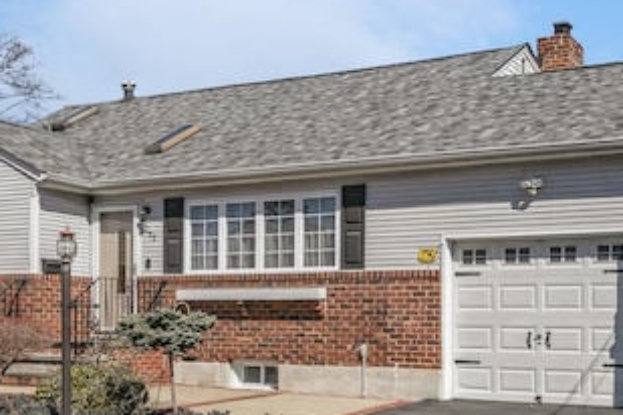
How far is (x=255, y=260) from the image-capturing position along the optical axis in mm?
17473

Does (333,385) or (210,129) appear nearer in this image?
(333,385)

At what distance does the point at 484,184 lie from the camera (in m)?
15.4

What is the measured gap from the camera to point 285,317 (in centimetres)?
1687

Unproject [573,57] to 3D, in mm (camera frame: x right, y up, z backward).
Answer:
(5570, 3191, -21062)

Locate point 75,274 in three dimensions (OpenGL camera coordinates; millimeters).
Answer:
(-4479, -1284, -19008)

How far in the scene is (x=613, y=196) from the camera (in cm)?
1428

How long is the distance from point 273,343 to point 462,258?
3.60 m

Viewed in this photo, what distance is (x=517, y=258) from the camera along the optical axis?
1521 cm

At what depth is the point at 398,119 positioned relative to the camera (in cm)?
1771

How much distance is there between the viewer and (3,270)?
18.7m

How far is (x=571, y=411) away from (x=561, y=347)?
111cm

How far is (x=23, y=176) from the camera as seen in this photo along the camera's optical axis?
18515 mm

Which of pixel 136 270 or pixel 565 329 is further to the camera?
pixel 136 270

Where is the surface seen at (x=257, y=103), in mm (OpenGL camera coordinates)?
(-1163, 2225, -21377)

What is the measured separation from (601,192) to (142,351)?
26.0 ft

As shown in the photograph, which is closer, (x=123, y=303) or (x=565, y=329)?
(x=565, y=329)

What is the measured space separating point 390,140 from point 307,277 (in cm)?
270

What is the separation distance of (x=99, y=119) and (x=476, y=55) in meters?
9.05

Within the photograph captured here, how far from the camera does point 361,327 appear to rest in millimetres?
16184

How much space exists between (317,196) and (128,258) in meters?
4.40
